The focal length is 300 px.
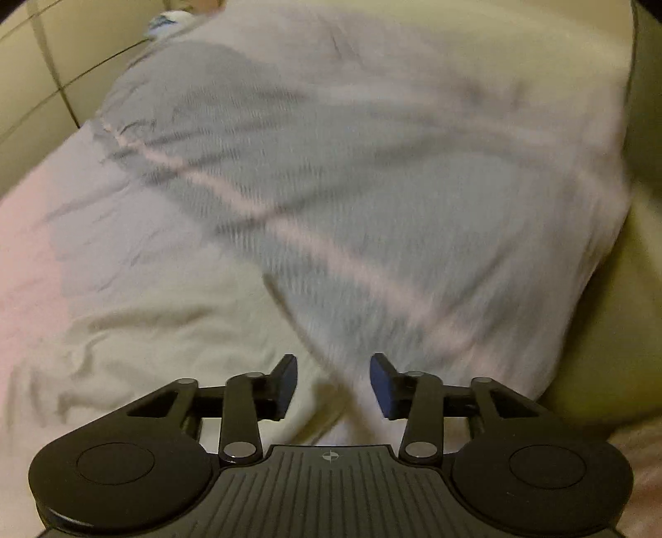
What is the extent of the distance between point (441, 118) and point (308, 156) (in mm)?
212

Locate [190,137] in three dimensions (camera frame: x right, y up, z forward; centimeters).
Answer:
(-25.6, 28.6, 48.8)

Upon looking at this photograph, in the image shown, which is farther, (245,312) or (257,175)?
(257,175)

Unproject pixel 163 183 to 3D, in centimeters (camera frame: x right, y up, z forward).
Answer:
(-26.6, 17.4, 43.2)

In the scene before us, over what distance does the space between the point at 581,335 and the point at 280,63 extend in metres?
0.874

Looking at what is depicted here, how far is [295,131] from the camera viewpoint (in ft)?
1.431

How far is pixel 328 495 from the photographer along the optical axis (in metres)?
0.047

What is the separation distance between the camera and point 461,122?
38.5cm

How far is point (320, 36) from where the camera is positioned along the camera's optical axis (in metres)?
0.499

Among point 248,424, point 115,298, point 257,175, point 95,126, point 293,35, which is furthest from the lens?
point 95,126

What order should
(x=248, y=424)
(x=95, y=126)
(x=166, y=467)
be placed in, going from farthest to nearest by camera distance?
(x=95, y=126)
(x=248, y=424)
(x=166, y=467)

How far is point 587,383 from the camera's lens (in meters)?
0.514

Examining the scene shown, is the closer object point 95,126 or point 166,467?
point 166,467

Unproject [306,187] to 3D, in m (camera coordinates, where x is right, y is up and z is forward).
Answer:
(-0.026, 0.123, 0.356)

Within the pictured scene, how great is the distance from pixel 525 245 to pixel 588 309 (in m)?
0.478

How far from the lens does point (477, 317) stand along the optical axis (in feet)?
0.752

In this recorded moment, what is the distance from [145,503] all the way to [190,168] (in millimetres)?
500

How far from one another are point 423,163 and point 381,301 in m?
0.195

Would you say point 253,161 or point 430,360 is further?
point 253,161

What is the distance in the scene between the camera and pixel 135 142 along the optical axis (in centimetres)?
53.2

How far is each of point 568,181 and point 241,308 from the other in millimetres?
405

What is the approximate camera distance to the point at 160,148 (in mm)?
492

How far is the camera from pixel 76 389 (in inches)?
10.15
